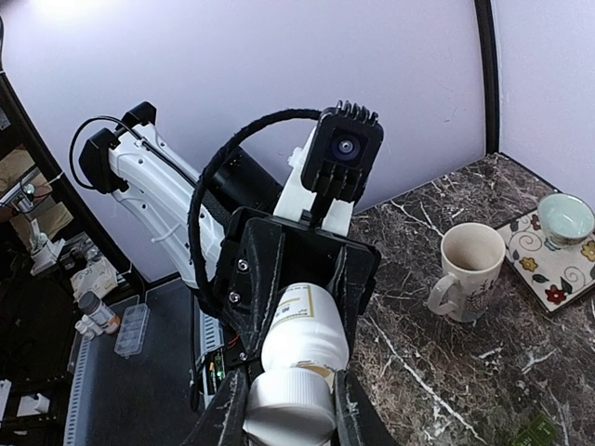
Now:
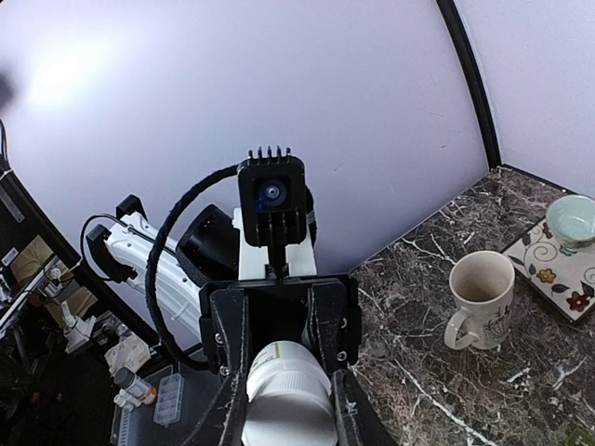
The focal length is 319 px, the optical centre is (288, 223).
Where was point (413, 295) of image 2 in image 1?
[395, 257]
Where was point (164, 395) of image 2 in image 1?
[127, 325]
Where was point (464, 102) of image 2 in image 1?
[475, 84]
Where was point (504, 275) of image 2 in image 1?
[495, 250]
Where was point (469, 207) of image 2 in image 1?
[462, 185]
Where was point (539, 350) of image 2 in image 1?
[513, 333]
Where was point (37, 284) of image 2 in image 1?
[11, 197]
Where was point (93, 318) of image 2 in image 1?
[62, 241]
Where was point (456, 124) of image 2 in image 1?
[464, 103]
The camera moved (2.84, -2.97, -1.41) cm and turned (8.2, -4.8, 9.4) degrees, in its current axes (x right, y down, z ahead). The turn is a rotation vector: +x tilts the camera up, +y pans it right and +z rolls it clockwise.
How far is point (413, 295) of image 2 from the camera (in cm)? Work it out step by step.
Match in image 1: (395, 257)
Lens distortion: too large to triangulate
Depth ≈ 56.3 cm
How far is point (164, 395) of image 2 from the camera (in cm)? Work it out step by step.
Match in image 1: (127, 325)
Lens distortion: too large to triangulate
Depth ≈ 64.0 cm
